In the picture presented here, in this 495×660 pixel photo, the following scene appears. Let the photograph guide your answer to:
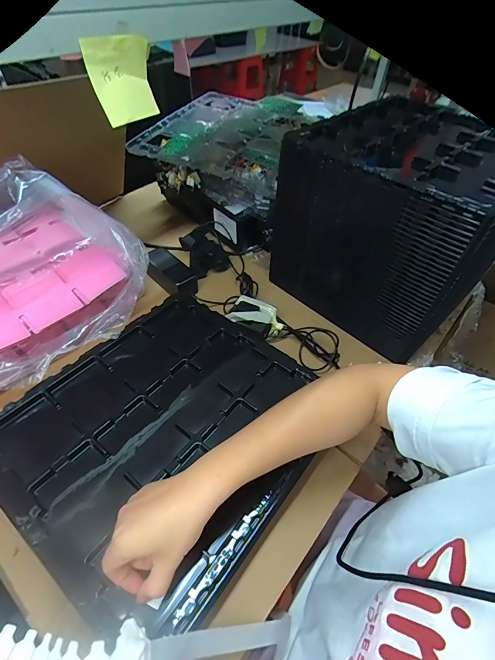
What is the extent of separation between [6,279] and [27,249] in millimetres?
78

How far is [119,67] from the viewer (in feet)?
1.198

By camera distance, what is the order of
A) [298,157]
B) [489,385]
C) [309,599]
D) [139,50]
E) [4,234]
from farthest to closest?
[4,234], [298,157], [309,599], [139,50], [489,385]

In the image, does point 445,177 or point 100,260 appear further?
point 100,260

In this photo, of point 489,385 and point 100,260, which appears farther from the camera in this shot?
point 100,260

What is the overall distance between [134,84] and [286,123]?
62.3 cm

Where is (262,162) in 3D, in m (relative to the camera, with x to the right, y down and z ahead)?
(0.031, -0.349, 0.709)

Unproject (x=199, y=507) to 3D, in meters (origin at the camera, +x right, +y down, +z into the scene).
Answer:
(-0.043, 0.162, 0.309)

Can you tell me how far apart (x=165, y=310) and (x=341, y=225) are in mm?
328

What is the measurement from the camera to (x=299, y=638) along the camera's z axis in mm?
426

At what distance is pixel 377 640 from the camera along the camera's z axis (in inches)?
10.49

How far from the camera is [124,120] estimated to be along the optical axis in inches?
14.84

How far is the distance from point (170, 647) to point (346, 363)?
0.485 meters

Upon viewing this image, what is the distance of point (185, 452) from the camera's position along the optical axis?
1.378 ft

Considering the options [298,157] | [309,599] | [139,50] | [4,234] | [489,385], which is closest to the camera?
[489,385]

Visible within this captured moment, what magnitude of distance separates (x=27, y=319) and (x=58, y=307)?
0.147ft

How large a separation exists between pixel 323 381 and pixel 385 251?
0.866ft

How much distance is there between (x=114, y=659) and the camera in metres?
0.265

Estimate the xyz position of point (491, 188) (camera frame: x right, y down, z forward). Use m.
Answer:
(0.320, -0.186, 0.448)

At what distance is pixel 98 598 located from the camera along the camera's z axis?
1.064ft

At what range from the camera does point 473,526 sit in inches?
10.84

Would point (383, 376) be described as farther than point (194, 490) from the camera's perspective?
Yes

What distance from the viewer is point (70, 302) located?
0.531 m
